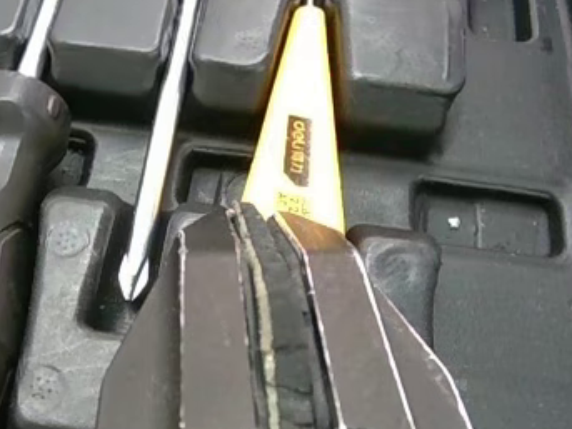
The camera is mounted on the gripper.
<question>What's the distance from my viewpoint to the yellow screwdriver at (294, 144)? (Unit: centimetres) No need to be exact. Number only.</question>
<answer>12</answer>
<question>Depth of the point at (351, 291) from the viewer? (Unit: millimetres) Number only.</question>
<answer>70</answer>
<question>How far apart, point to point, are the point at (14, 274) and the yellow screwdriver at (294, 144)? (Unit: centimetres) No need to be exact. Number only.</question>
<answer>5</answer>
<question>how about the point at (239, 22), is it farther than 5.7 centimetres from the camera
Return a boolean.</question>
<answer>true</answer>
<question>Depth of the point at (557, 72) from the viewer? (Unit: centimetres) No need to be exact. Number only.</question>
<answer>15</answer>
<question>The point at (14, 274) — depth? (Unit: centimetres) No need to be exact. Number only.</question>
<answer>10</answer>
